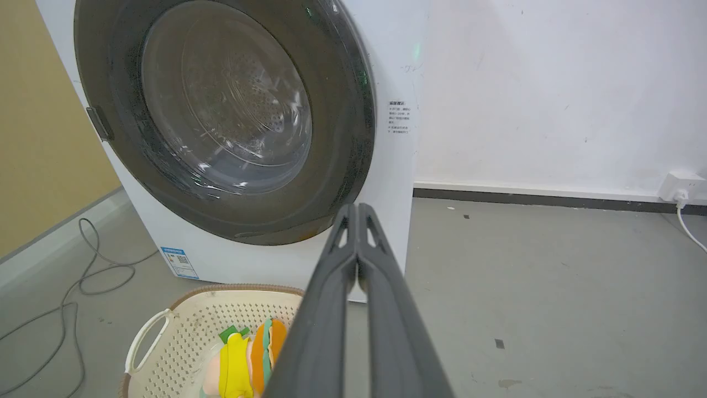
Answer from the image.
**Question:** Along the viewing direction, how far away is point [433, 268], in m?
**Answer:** About 0.762 m from the camera.

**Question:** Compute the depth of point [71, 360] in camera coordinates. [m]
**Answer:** Approximately 0.576 m.

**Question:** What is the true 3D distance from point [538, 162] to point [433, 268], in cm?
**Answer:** It's about 53.1 cm.

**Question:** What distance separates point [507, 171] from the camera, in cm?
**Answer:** Approximately 94.0 cm.

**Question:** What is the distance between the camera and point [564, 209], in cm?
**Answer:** Maybe 94.7 cm.

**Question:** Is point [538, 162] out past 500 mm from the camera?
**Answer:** Yes.

